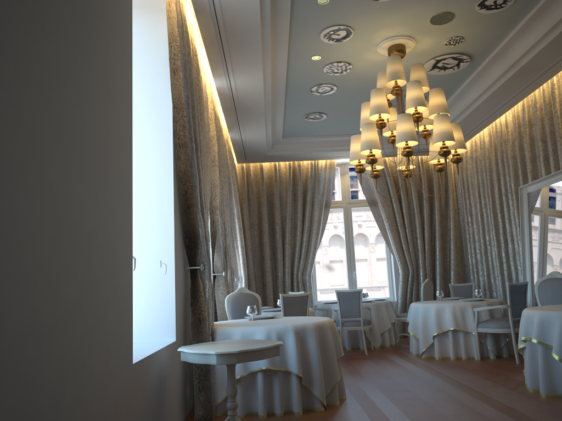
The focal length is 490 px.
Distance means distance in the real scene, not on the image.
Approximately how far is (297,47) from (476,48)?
2.49 m

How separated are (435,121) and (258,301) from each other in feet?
10.6

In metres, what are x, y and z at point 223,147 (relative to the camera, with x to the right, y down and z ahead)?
(-0.97, -1.07, 8.24)

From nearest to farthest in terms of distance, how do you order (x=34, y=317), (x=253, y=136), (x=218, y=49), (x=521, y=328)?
1. (x=34, y=317)
2. (x=521, y=328)
3. (x=218, y=49)
4. (x=253, y=136)

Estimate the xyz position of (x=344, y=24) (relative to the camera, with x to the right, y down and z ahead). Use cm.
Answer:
(77, -227, 592)

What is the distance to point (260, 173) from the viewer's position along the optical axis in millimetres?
11200

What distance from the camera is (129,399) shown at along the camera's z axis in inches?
116

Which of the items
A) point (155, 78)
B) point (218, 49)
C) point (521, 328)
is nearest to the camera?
point (155, 78)

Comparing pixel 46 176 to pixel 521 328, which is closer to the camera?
pixel 46 176

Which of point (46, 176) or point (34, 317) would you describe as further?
point (46, 176)

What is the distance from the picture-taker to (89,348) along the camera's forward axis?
2336 mm

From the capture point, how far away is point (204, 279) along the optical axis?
5.01 metres

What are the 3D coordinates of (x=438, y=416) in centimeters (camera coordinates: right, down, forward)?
(140, 182, 431)

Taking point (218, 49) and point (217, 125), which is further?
point (217, 125)

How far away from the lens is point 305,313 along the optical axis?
683 cm

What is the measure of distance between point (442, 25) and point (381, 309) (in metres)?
5.26

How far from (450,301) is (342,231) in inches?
400

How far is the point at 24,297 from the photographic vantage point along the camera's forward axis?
175 centimetres

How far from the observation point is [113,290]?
2.74m

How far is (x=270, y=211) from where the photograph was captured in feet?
36.8

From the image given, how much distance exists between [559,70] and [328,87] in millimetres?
3316

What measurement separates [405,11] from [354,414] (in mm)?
4461

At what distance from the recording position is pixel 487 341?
23.8 feet
